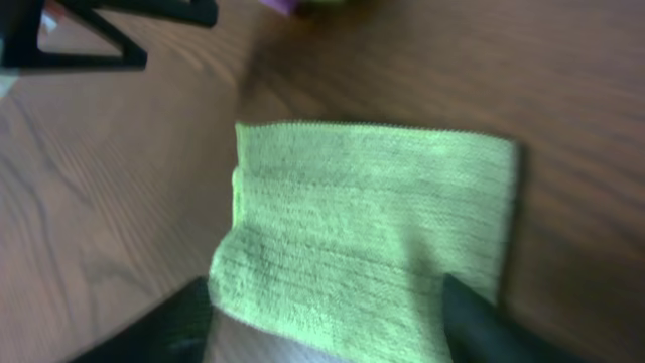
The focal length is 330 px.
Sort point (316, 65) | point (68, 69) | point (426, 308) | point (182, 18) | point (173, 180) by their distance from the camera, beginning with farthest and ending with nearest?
point (173, 180), point (316, 65), point (68, 69), point (182, 18), point (426, 308)

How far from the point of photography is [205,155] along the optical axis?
0.926ft

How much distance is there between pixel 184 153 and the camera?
0.970ft

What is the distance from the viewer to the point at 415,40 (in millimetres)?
228

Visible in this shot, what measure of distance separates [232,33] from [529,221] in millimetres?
302

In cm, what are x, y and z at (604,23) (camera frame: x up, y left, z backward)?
(8.6, -15.6, -17.8)

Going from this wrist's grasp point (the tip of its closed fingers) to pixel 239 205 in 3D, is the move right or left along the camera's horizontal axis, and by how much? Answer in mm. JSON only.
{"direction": "left", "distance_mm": 50}

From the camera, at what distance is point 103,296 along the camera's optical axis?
28.0cm

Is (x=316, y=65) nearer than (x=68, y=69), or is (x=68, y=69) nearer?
(x=68, y=69)

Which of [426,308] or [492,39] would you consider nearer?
[426,308]

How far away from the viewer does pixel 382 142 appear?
0.17m

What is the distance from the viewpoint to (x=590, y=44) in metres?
0.18

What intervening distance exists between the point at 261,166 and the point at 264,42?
157 millimetres

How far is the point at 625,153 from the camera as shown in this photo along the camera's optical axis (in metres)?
0.15

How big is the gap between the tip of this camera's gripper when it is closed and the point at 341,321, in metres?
0.07

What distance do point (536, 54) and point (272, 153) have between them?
6.46 inches

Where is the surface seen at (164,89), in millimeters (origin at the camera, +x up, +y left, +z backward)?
(96, 164, -345)

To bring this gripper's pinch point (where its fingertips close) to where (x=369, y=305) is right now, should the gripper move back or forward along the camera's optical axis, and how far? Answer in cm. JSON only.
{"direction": "forward", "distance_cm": 5.3}

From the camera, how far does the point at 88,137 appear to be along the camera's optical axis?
1.257 feet

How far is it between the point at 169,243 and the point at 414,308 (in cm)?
20.6

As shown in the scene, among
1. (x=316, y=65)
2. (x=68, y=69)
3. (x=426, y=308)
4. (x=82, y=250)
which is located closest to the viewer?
(x=426, y=308)

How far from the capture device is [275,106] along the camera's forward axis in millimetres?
265

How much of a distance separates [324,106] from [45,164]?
1.270 ft

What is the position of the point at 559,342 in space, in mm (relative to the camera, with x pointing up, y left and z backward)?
(-71, -106, -142)

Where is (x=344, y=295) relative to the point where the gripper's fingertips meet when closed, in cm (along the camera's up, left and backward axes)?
(-2.0, -1.2, -5.9)

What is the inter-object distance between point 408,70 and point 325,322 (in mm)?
168

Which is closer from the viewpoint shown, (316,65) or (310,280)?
(310,280)
